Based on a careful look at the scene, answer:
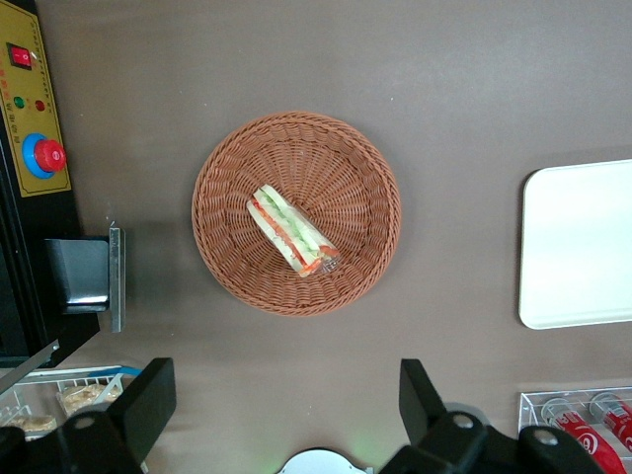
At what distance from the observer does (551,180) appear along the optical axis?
57.0cm

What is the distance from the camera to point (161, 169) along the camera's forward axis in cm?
57.5

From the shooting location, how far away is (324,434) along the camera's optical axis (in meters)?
0.702

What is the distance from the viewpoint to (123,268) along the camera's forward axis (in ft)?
1.763

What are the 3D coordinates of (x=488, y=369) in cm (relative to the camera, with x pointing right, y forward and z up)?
(29.5, 66.2, -22.2)

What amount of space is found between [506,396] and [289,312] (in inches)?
16.69

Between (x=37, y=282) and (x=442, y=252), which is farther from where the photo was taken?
(x=442, y=252)

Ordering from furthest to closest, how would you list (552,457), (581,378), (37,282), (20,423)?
1. (581,378)
2. (20,423)
3. (37,282)
4. (552,457)

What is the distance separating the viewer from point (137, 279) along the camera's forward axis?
2.043ft

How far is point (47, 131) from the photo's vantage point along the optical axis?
51.8cm

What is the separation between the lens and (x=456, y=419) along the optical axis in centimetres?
10.5

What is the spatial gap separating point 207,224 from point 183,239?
7.6 centimetres

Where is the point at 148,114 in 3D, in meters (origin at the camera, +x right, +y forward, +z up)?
(-0.247, 0.554, 0.186)

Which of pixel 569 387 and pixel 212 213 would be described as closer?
pixel 212 213

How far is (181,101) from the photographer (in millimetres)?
549

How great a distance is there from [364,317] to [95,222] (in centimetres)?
45.6

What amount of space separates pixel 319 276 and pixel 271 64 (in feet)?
1.042
